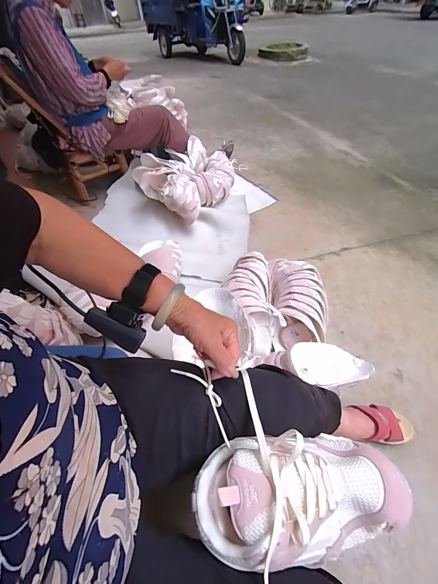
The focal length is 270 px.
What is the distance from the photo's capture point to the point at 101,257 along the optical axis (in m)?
0.303

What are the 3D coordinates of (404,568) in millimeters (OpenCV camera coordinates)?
(362, 540, 524)

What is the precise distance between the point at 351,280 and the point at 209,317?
2.863 feet

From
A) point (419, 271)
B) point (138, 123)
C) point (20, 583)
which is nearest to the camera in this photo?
point (20, 583)

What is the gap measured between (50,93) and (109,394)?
50.87 inches

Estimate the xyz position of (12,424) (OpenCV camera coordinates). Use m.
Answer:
(-0.134, 0.086, 0.174)

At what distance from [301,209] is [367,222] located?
1.004 feet

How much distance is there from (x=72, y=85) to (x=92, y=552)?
136.6 centimetres

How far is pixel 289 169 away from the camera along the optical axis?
1.576 meters

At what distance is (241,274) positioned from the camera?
854 millimetres

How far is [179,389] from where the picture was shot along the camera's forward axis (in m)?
0.345

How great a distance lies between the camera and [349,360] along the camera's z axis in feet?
2.145

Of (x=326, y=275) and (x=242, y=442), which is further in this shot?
(x=326, y=275)

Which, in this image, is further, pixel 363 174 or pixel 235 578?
pixel 363 174

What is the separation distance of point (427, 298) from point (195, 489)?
3.296 ft

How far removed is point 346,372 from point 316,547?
430mm

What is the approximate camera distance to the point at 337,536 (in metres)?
0.278

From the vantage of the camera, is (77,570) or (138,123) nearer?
(77,570)

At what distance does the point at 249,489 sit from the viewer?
10.79 inches

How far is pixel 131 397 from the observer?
33.4 centimetres

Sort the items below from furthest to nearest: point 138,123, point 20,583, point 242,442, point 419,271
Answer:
1. point 138,123
2. point 419,271
3. point 242,442
4. point 20,583

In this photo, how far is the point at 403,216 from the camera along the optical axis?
129.6cm

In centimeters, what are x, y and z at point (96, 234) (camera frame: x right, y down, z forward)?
(-14.3, -6.7, 31.2)
